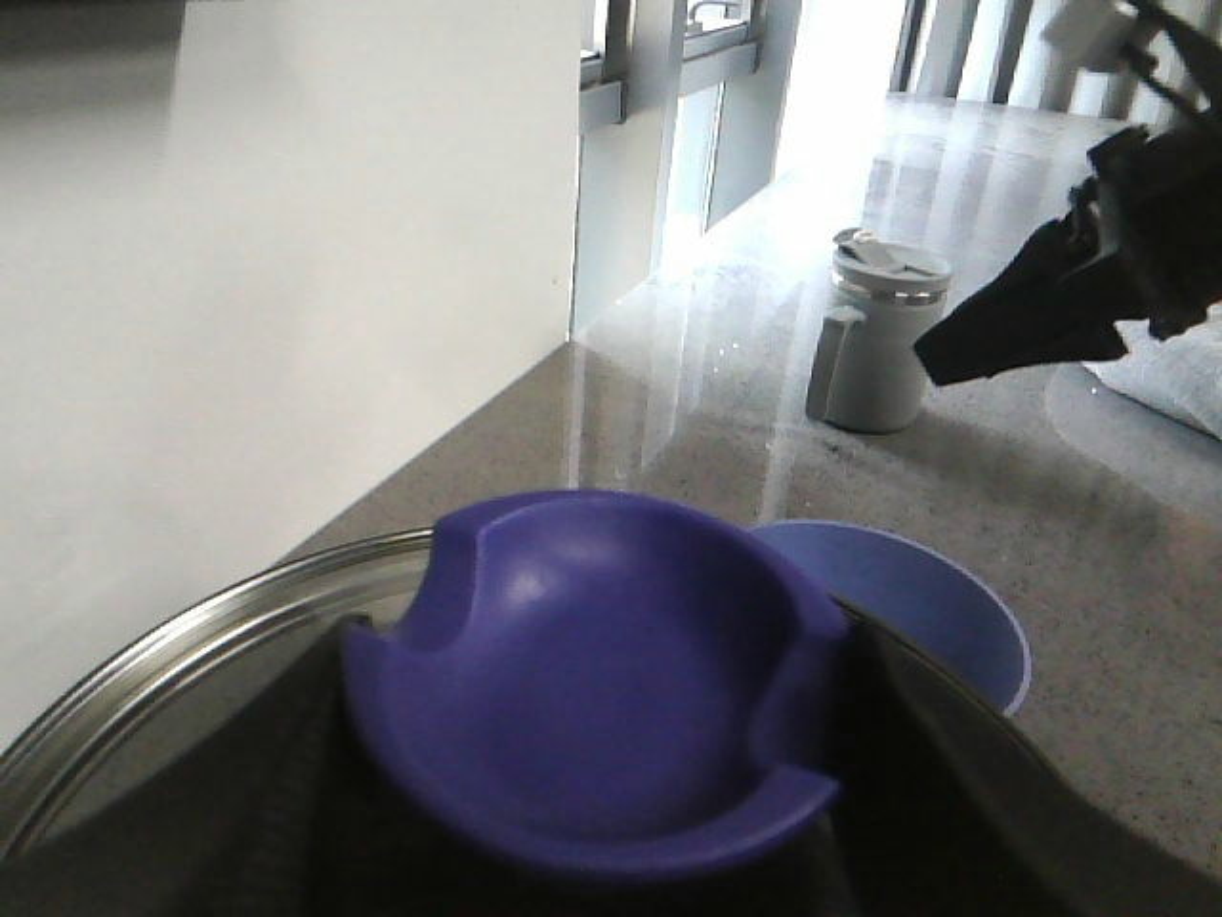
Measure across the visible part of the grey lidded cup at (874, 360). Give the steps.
Physical size ~ 14.7 cm
Edge pixels: (862, 433), (894, 240)
Size in pixels = sqrt((894 - 862)**2 + (433 - 240)**2) = 196 px
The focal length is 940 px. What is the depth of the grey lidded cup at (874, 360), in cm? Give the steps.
Distance = focal length * physical size / size in pixels = 940 * 14.7 / 196 = 70.5 cm
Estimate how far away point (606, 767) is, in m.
0.102
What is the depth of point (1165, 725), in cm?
46.7
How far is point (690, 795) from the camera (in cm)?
9.9
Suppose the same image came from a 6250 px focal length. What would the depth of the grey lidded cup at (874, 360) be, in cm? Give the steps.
Distance = focal length * physical size / size in pixels = 6250 * 14.7 / 196 = 468.8 cm
